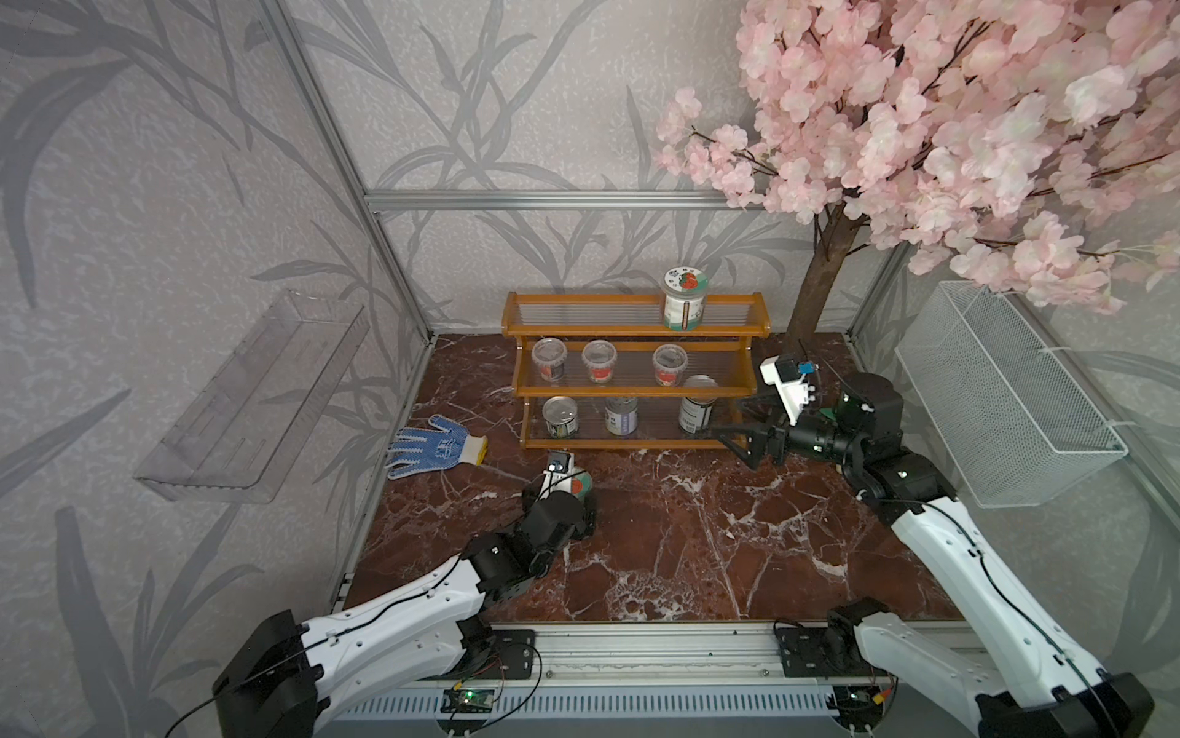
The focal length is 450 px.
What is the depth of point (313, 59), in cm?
77.6
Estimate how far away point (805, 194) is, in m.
0.66
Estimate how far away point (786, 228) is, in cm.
104.9
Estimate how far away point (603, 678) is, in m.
0.74
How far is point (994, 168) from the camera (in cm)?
39.9
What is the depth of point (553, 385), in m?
0.95
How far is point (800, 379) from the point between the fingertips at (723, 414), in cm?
13.3
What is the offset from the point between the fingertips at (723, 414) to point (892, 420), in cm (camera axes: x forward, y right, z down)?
-15.6, 16.3, -0.8
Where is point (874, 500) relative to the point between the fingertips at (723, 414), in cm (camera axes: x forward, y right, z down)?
-17.1, 13.3, 8.0
